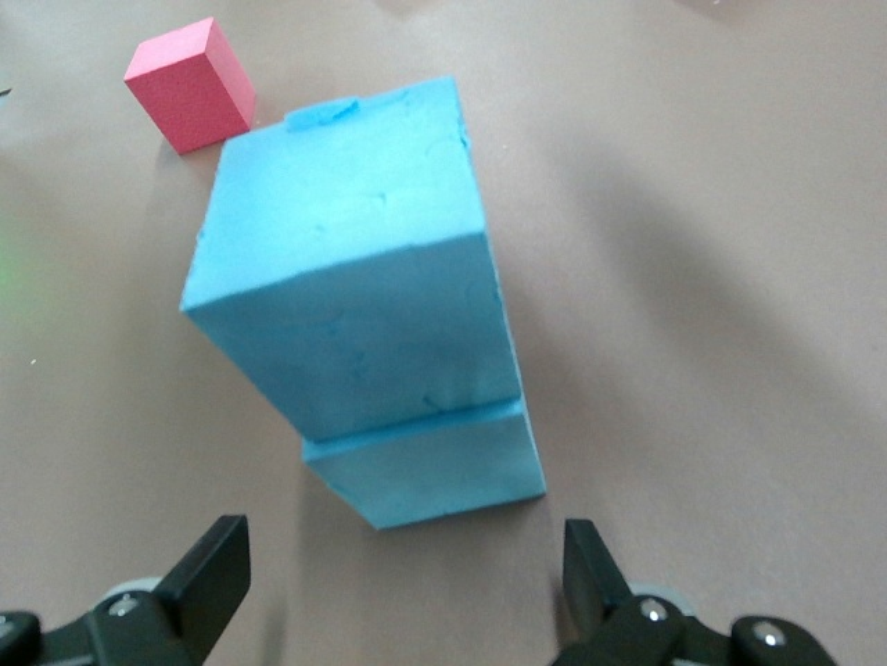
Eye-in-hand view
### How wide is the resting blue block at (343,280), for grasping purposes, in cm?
About 6.1 centimetres

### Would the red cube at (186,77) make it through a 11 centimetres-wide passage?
Yes

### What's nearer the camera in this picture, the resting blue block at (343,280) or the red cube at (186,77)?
The resting blue block

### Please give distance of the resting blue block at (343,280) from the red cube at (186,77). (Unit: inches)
About 13.4 inches

